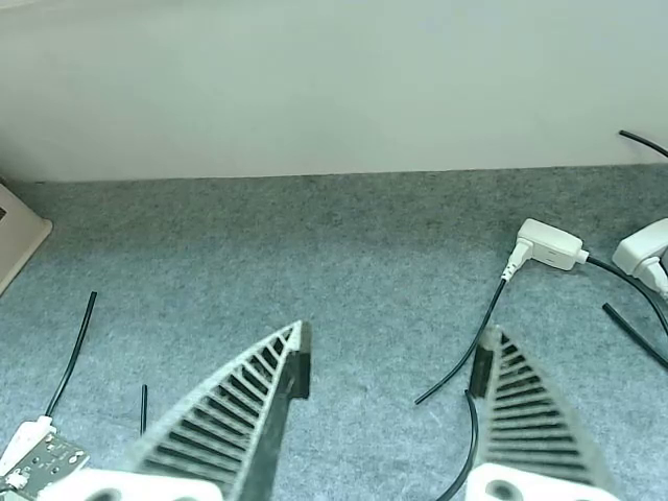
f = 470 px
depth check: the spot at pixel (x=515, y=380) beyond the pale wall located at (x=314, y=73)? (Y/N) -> N.
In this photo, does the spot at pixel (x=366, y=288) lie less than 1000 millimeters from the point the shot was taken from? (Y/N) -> Y.
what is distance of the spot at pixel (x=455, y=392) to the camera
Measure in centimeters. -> 36.5 centimeters, roughly.
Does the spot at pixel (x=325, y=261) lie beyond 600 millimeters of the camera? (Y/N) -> N.
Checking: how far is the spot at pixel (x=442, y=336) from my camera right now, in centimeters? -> Approximately 39.4 centimeters.
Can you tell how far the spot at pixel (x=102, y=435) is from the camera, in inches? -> The camera is 16.4 inches from the spot at pixel (x=102, y=435).
